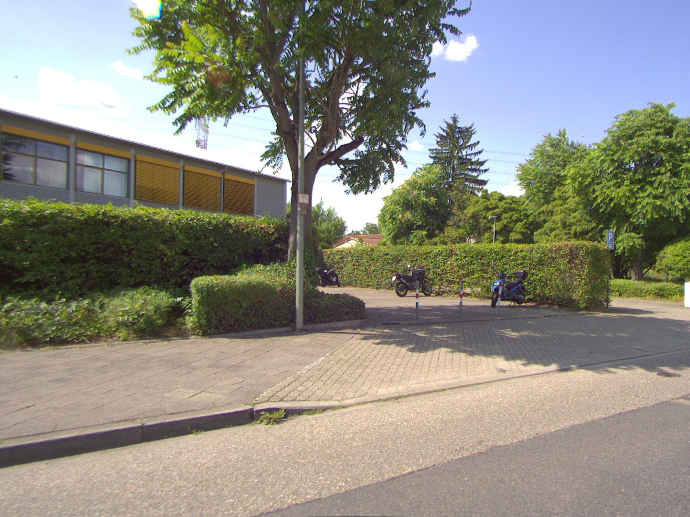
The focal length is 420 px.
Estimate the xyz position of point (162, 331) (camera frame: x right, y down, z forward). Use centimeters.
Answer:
(-323, 126, 764)

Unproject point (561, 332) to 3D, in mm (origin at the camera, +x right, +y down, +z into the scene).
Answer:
(4738, 1562, 9138)

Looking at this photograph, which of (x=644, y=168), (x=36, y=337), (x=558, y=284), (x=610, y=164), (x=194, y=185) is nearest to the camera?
(x=36, y=337)

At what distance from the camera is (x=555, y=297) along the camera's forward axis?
14.4 m

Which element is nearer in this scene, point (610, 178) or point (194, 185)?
point (610, 178)

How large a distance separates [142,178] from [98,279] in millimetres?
15524

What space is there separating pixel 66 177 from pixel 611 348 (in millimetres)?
22136

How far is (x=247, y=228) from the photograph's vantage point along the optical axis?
10125 mm

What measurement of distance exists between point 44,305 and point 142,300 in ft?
4.84

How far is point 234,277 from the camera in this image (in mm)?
8084

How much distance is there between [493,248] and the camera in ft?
54.6

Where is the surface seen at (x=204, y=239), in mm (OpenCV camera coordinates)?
(-3191, -409, 9746)

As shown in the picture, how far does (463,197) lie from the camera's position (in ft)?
103

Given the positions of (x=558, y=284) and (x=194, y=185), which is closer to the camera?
(x=558, y=284)

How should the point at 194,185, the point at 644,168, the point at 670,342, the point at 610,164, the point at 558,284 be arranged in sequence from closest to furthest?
1. the point at 670,342
2. the point at 558,284
3. the point at 644,168
4. the point at 610,164
5. the point at 194,185

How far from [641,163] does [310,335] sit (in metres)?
19.9

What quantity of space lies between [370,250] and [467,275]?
759cm

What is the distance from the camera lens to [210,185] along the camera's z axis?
2613 centimetres

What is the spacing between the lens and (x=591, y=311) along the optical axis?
12.6m

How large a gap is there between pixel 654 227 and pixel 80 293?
75.2 ft

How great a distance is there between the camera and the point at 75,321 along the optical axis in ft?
23.7

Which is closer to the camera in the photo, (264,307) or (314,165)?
(264,307)

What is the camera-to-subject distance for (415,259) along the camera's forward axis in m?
21.2
